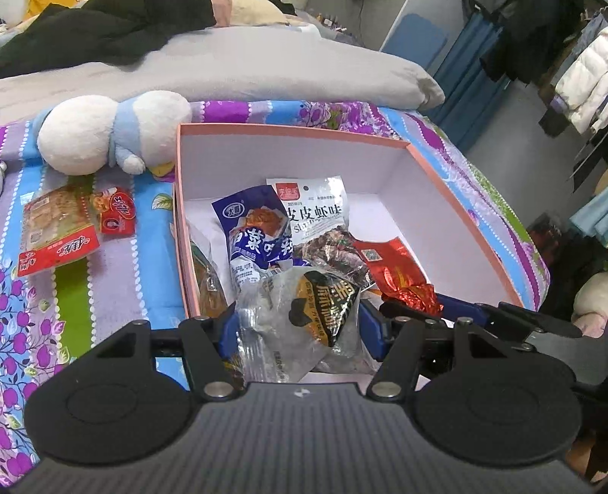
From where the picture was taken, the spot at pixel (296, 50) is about twenty-six inches away.
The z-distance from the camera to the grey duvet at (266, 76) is twenty inches.
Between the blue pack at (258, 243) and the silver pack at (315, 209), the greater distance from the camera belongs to the silver pack.
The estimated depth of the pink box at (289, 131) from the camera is thirteen inches.
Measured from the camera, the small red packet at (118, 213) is eleven inches away.
